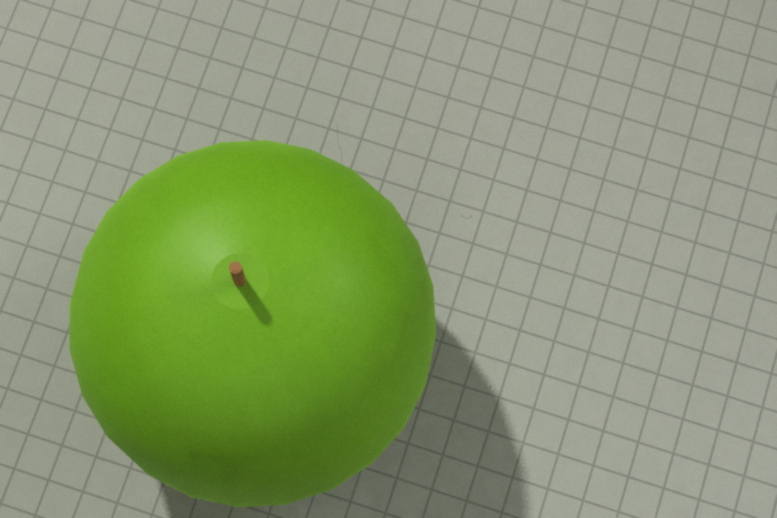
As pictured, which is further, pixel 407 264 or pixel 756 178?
pixel 756 178

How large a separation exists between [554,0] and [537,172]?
47 millimetres

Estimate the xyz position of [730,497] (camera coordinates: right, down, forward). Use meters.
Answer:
(0.081, 0.057, 0.374)

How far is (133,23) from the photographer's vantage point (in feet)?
1.331

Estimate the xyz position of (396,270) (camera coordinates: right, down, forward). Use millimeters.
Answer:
(2, 2, 325)

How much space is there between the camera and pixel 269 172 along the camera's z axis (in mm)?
325

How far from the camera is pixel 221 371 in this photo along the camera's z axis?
310mm

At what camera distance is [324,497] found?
0.374 meters

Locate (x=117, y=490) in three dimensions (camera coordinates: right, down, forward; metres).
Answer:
(-0.064, 0.055, 0.374)

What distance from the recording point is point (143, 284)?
0.315 metres

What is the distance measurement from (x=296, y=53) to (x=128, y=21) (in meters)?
0.044

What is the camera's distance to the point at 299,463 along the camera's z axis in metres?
0.321

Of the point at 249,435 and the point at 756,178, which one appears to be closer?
the point at 249,435

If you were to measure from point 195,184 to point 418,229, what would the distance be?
83 millimetres

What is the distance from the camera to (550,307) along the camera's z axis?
386 mm

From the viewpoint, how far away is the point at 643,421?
1.244 feet

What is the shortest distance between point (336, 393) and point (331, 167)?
51 millimetres

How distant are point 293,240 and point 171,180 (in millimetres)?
31

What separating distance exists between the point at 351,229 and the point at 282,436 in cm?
4.4

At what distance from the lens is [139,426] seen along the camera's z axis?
1.050 feet

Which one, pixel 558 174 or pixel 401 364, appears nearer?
pixel 401 364
